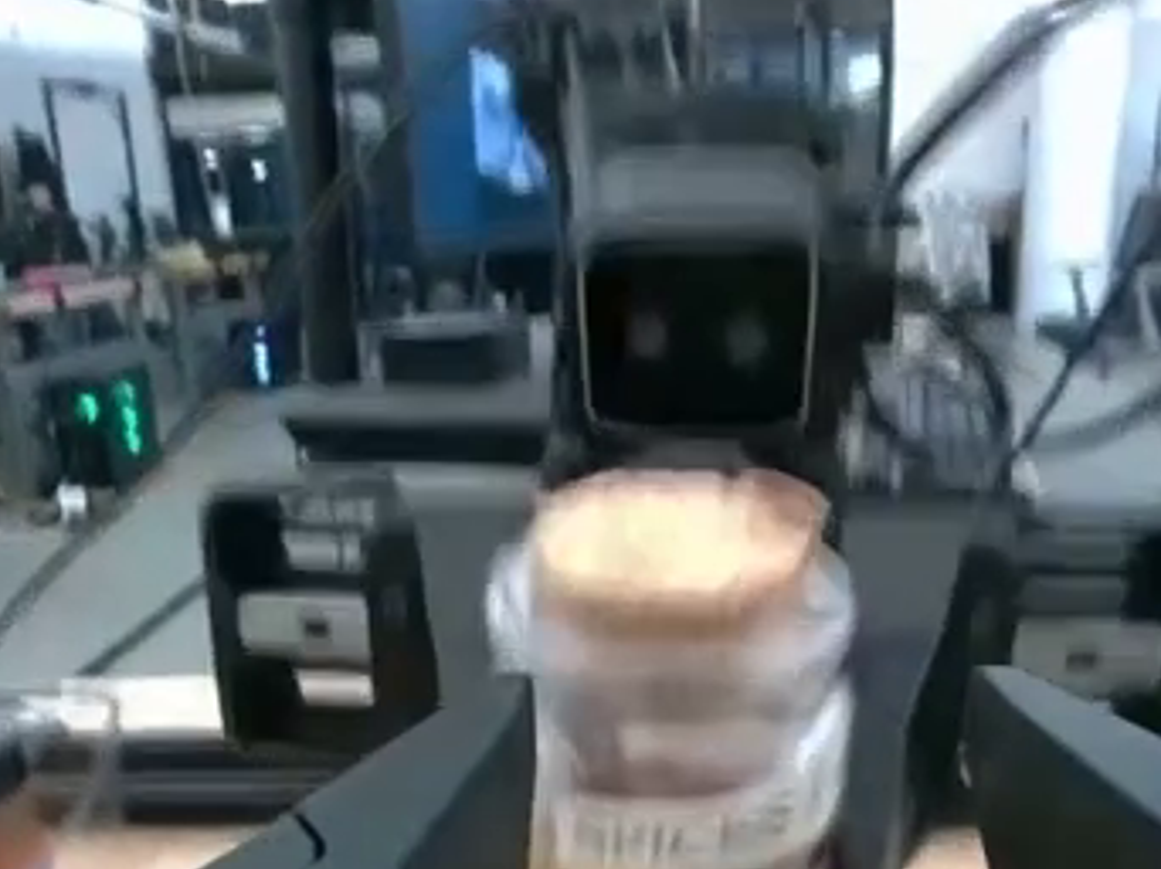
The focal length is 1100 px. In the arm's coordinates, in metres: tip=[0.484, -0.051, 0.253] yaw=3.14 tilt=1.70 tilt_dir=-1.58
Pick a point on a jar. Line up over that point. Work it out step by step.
Jar: at (677, 738)
Spot straight below the gripper: (742, 750)
Offset right in the image ≈ -0.006 m
Offset up in the image ≈ 0.003 m
Image right, in the arm's axes = (cos(yaw), sin(yaw)) = (cos(3.14), sin(3.14)) = (-1.000, 0.002)
Image up, in the arm's axes = (-sin(yaw), cos(yaw)) = (-0.002, -1.000)
Move = offset right × image right + offset up × image up = -0.006 × (-1.000, 0.002) + 0.003 × (-0.002, -1.000) = (0.006, -0.003) m
Goal = tip + move = (0.484, -0.051) + (0.006, -0.003) = (0.490, -0.054) m
Length of the move = √(0.006² + (-0.003)²) = 0.007 m
Lined up to begin with (within 0.02 m)? 0.007 < 0.02, so yes
